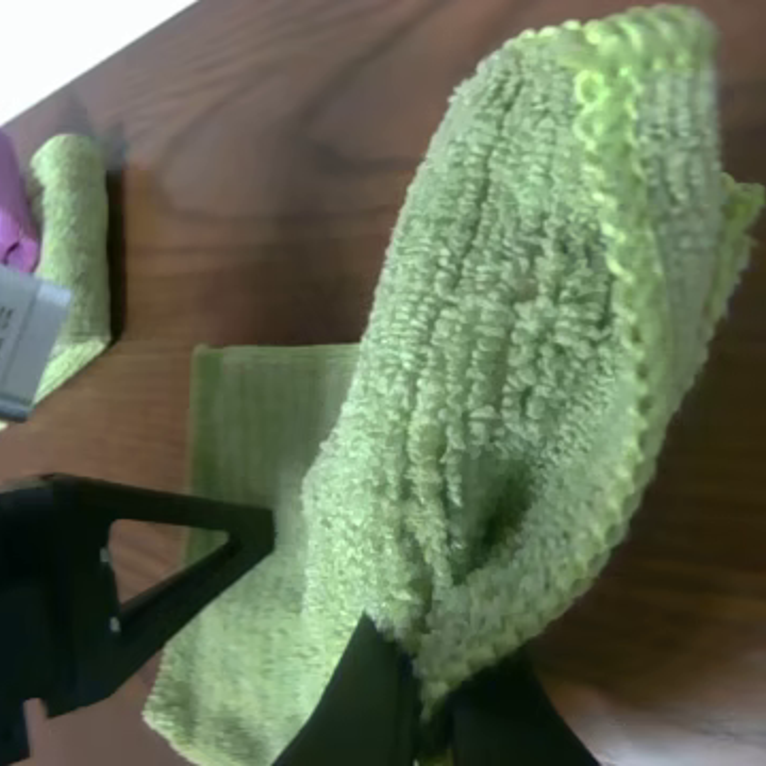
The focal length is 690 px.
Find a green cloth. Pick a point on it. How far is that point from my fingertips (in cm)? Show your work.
Where the fingertips would meet: pixel (419, 633), depth ~ 9.5 cm
Green cloth: pixel (67, 179), depth ~ 36.5 cm
Ahead = object depth - fingertip depth = 36.5 - 9.5 = 27.0 cm
Right of the fingertips ~ -18.8 cm
Down from the fingertips ~ -14.1 cm
Straight-line distance = sqrt(ahead**2 + right**2 + down**2) = sqrt(27.0**2 + (-18.8)**2 + (-14.1)**2) = 35.8 cm
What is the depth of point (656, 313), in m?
0.088
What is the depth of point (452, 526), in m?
0.093
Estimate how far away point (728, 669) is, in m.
0.158
